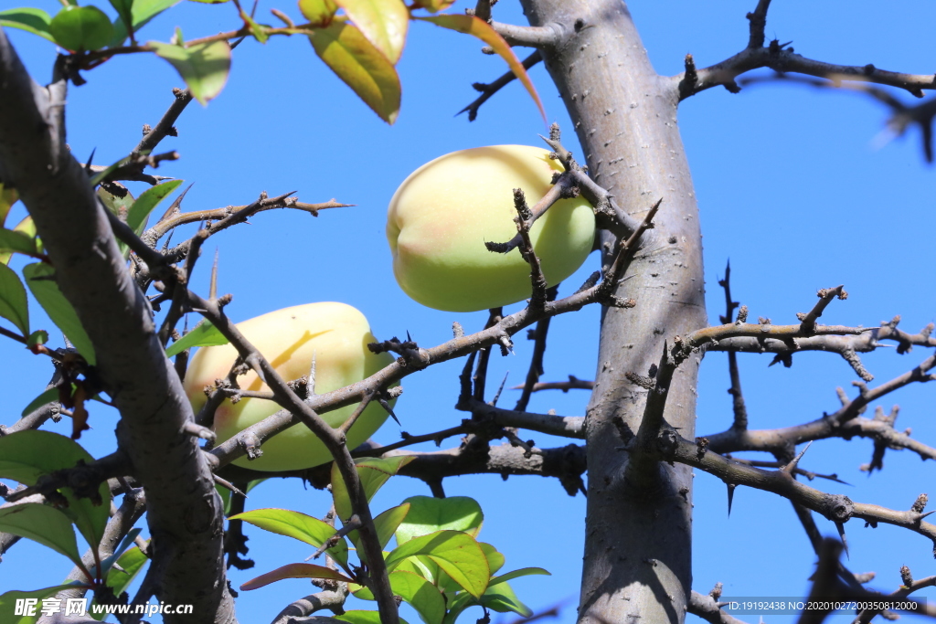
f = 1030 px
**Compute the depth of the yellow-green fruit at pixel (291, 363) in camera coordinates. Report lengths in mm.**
492 mm

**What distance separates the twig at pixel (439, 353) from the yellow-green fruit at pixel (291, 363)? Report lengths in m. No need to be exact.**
0.10 m

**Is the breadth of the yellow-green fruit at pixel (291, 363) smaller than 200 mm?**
yes

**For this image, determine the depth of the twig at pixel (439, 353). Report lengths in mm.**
423 mm

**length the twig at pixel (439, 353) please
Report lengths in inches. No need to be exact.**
8 in

